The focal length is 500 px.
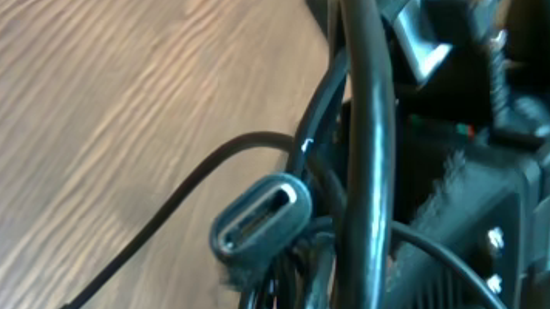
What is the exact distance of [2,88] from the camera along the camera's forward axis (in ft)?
1.396

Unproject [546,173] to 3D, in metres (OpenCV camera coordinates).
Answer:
(0.092, 0.006, 0.162)

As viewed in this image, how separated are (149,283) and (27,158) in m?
0.133

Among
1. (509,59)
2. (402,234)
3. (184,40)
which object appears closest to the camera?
(402,234)

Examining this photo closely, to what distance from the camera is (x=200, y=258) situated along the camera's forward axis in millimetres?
414

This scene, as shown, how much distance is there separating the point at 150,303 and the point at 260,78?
307mm

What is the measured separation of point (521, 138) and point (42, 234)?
0.324m

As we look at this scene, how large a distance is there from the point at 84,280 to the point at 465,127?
285 millimetres

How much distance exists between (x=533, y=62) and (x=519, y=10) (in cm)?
2.6

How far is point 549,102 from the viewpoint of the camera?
21.5 cm

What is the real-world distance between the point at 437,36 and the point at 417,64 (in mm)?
11

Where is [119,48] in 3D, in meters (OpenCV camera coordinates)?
(-0.149, -0.102, 0.514)

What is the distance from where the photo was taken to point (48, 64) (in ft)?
1.517

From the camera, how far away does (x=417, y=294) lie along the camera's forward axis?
14.9 centimetres

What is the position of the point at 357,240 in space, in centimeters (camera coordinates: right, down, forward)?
(1.2, 1.2, 7.1)

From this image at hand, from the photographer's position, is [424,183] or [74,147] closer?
[424,183]

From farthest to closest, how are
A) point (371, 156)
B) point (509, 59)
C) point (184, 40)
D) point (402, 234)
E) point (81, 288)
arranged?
1. point (184, 40)
2. point (81, 288)
3. point (509, 59)
4. point (402, 234)
5. point (371, 156)

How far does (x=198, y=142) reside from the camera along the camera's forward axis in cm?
49.0

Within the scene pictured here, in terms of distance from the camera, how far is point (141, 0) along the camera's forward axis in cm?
57.3

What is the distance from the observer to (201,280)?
0.402m

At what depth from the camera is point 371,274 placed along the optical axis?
0.070 metres

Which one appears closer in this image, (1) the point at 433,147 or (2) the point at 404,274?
(2) the point at 404,274

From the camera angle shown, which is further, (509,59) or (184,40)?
(184,40)
